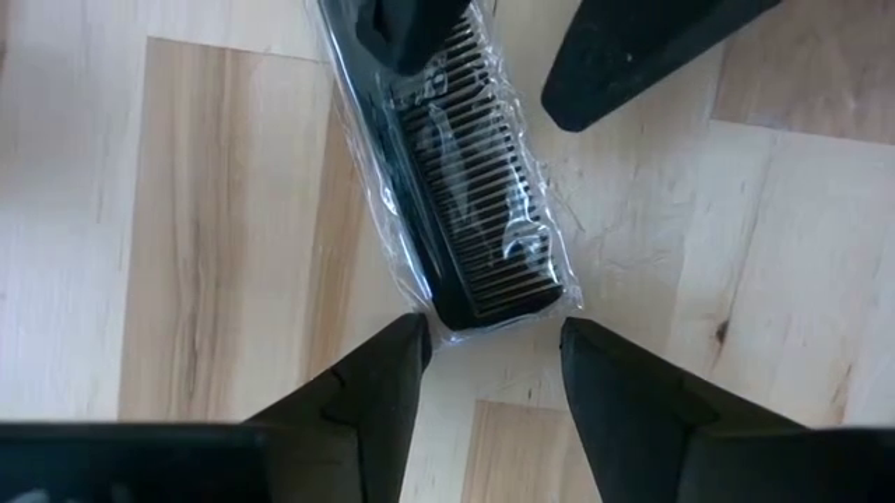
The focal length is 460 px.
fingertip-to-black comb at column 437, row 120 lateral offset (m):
0.013 to the left
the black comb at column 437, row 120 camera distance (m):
0.085
